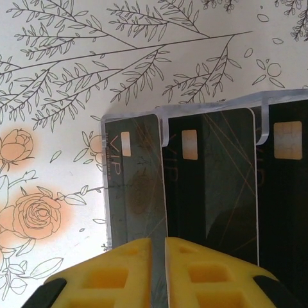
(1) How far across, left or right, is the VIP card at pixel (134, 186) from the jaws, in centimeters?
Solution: Left 1.1 centimeters.
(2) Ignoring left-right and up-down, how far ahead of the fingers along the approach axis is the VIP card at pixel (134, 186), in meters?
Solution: 0.032 meters.
